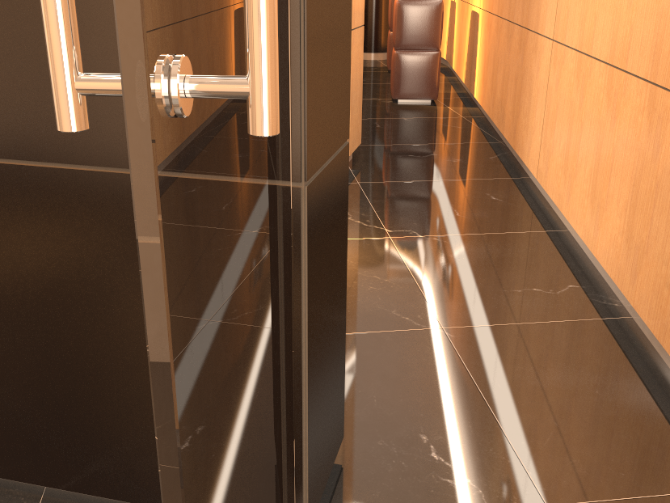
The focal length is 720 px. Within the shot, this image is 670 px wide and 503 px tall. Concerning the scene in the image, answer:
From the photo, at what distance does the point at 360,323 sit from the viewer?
2.85 m

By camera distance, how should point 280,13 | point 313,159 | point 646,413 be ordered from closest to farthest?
point 280,13, point 313,159, point 646,413

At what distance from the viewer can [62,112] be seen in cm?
55

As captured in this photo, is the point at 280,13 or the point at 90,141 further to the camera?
the point at 90,141

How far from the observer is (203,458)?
676mm

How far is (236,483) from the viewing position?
866 millimetres

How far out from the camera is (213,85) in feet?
1.76

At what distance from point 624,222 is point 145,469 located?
2.09m

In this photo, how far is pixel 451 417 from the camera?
228cm

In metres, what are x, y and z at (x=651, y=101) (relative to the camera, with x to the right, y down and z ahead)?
(1.17, -0.55, 2.65)

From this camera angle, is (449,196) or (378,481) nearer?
(378,481)

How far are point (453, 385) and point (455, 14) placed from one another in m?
7.32

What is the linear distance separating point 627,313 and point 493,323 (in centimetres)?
58

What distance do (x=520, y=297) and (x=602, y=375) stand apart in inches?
25.0

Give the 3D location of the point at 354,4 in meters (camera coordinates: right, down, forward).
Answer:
(0.12, -1.58, 4.56)

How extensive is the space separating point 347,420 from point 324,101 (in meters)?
1.14

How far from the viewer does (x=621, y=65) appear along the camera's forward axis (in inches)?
117

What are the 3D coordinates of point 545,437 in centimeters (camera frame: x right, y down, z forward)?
(64, 57, 219)

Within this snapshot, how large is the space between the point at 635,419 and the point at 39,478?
177 centimetres

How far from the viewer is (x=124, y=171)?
1.49 metres

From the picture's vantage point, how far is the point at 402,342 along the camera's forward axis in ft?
8.92

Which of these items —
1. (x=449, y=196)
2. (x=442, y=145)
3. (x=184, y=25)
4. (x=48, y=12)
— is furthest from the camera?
(x=442, y=145)
